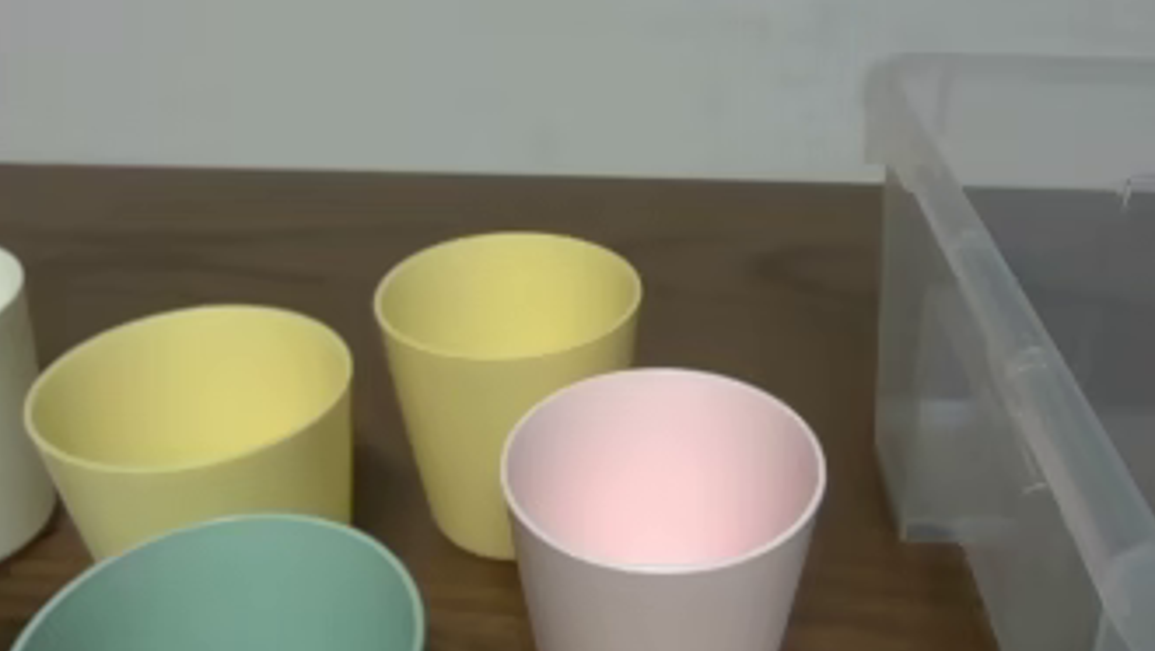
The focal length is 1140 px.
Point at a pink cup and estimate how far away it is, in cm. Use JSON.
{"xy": [663, 456], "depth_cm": 30.4}
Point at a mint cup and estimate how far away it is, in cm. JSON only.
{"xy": [250, 624], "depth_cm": 25.3}
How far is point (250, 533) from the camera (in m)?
0.243
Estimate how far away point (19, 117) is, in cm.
58.4
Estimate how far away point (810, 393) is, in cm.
44.0
